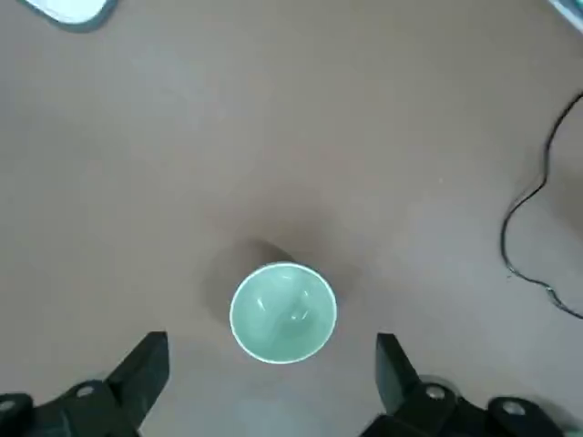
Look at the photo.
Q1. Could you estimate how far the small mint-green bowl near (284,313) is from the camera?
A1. Roughly 17.3 inches

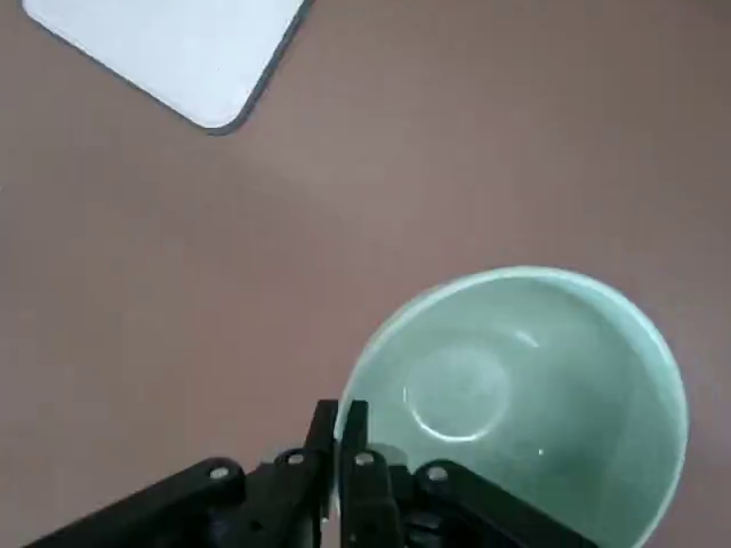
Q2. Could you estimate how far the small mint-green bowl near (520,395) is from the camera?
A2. Roughly 7.3 inches

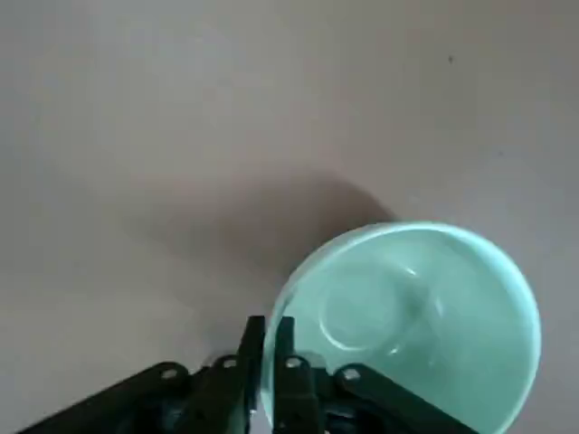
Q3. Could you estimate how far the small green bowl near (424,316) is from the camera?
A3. Roughly 7.1 inches

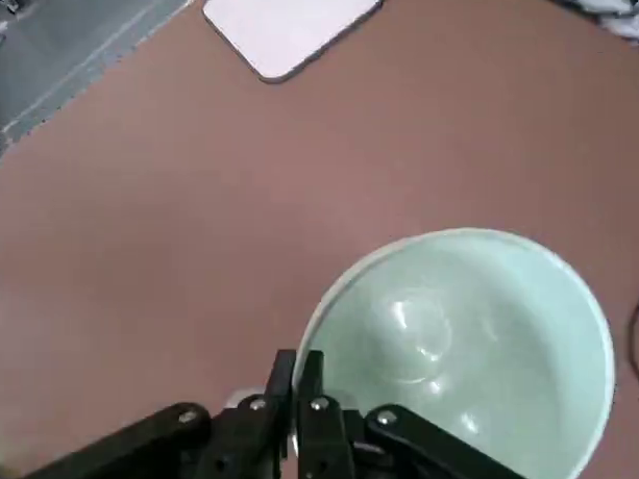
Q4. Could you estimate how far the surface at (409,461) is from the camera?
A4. Roughly 3.7 inches

